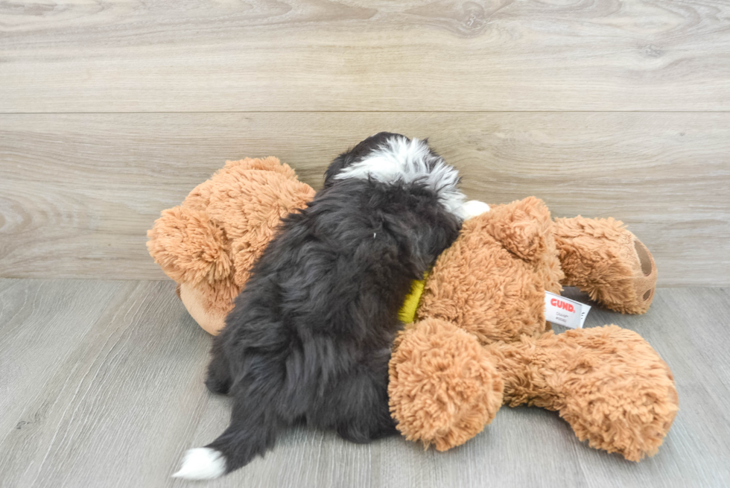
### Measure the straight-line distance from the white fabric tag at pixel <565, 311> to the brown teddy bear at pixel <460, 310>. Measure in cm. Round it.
11

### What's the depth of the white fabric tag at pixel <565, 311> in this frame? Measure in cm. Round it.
51

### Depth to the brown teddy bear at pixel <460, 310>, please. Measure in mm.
462

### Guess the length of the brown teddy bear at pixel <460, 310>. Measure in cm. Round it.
40

